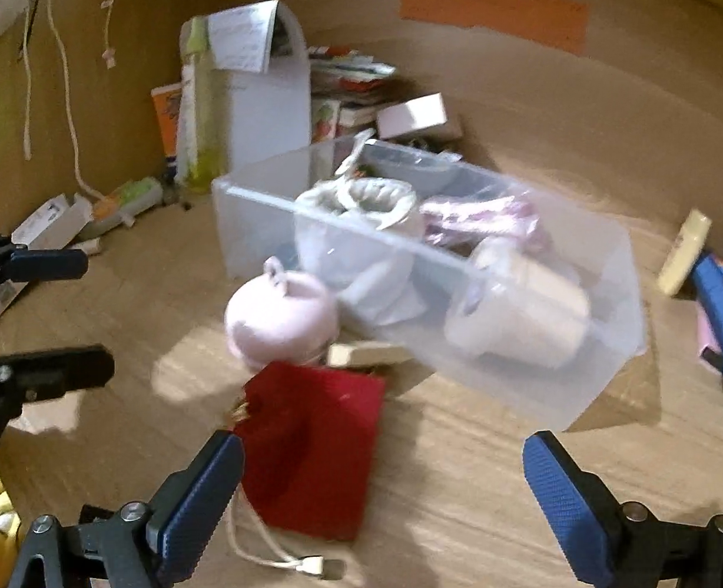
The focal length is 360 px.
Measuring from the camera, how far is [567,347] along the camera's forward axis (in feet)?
0.468

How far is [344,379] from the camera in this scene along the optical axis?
0.161 metres

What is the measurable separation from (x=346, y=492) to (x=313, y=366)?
7.1 cm

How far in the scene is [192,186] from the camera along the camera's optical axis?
392 millimetres

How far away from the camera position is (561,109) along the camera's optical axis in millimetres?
309

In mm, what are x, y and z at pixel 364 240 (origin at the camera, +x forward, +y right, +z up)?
(178, 1, 26)

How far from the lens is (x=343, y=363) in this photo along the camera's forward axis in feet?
0.563

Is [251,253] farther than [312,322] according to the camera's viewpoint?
Yes

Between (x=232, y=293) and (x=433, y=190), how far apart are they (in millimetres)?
185

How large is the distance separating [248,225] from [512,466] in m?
0.203

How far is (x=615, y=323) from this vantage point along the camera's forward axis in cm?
16.2

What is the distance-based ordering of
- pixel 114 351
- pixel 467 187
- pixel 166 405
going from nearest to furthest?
pixel 166 405 < pixel 114 351 < pixel 467 187

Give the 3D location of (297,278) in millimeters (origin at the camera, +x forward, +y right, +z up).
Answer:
(195, -34, 8)

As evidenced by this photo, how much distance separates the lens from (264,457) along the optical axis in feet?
0.433

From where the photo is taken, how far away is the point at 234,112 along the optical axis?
365mm

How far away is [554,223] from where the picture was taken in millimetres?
258

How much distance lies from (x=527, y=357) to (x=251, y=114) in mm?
361

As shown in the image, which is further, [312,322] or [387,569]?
[312,322]

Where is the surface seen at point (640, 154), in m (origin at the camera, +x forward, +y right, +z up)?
(0.283, 0.288, 0.160)

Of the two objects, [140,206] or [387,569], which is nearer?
[387,569]

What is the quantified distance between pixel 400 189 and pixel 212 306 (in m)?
0.145

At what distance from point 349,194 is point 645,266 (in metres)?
0.360

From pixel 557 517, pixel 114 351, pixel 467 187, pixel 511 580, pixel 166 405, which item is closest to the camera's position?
pixel 557 517
